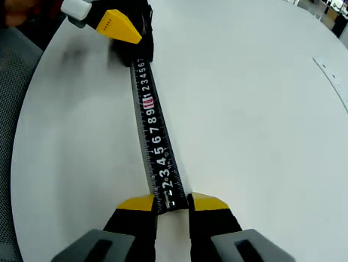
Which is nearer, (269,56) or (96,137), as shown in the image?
(96,137)

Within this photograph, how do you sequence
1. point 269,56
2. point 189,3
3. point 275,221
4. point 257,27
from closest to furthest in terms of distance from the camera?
point 275,221 → point 269,56 → point 257,27 → point 189,3

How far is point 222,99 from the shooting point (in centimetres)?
17.2

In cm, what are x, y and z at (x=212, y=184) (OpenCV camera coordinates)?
(3.4, 4.8, 13.5)

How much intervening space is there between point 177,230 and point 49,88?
248 millimetres

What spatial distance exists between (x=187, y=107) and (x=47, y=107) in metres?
0.186

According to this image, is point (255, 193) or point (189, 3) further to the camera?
point (189, 3)

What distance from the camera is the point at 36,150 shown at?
0.140 metres

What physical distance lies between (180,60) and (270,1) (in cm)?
61.8

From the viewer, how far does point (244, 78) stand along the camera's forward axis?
7.39 inches

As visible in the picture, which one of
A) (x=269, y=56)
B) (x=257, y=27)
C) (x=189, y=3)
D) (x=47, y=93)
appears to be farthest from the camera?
(x=189, y=3)

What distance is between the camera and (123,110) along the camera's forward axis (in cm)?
16.4

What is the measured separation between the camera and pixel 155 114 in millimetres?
150

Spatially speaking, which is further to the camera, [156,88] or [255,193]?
[156,88]

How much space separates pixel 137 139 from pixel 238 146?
0.100 m

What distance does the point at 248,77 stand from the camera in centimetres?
18.9

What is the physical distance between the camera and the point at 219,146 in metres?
0.150

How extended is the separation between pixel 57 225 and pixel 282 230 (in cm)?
22.9

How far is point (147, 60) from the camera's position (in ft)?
0.592

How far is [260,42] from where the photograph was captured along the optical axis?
0.230 meters

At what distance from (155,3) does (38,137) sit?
0.370 metres

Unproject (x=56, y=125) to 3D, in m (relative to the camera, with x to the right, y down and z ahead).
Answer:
(-0.142, -0.004, 0.155)

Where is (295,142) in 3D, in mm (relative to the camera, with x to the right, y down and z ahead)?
(147, 17, 151)
